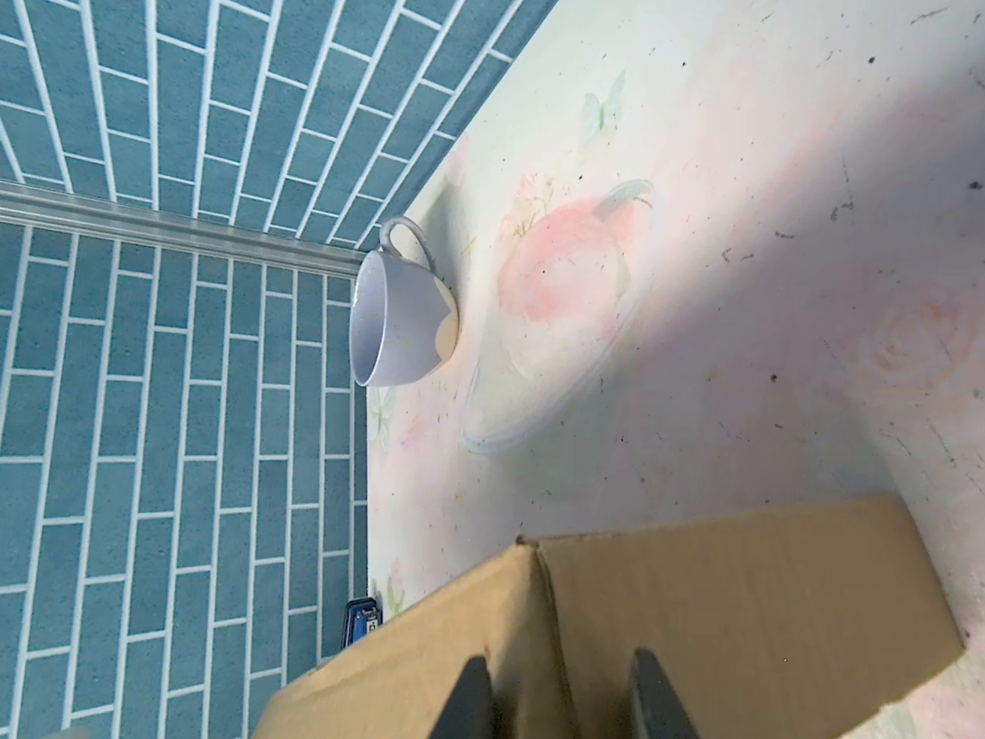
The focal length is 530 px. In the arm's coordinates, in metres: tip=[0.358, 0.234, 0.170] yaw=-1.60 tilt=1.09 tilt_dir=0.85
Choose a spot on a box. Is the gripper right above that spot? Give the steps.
Box: at (789, 612)
Going straight down, the gripper lands at: (833, 599)
Gap right in the image: about 0.005 m (as if seen from straight overhead; perspective puts the point's pixel left of the landing spot)
Gap up in the image: about 0.002 m
Image right, in the arm's axes = (cos(yaw), sin(yaw)) = (cos(-1.60), sin(-1.60)) = (-0.029, -1.000)
Image up, in the arm's axes = (-sin(yaw), cos(yaw)) = (1.000, -0.029)
Move = gap right * image right + gap up * image up = 0.005 * (-0.029, -1.000) + 0.002 * (1.000, -0.029) = (0.002, -0.005) m
Target = tip + move = (0.358, 0.234) + (0.002, -0.005) = (0.360, 0.229) m
Length of the move = sqrt(0.002^2 + (-0.005)^2) = 0.005 m
Lined up (within 0.02 m)? 0.005 < 0.02, so yes
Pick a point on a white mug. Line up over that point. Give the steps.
White mug: at (403, 321)
Going straight down, the gripper lands at: (833, 599)
Gap right in the image: about -0.367 m
Gap up in the image: about 0.141 m
Image right, in the arm's axes = (cos(yaw), sin(yaw)) = (cos(-1.60), sin(-1.60)) = (-0.029, -1.000)
Image up, in the arm's axes = (-sin(yaw), cos(yaw)) = (1.000, -0.029)
Move = gap right * image right + gap up * image up = -0.367 * (-0.029, -1.000) + 0.141 * (1.000, -0.029) = (0.152, 0.363) m
Target = tip + move = (0.358, 0.234) + (0.152, 0.363) = (0.510, 0.597) m
Length of the move = sqrt(0.152^2 + 0.363^2) = 0.394 m
Lined up to begin with (within 0.02 m)? 0.394 >= 0.02, so no
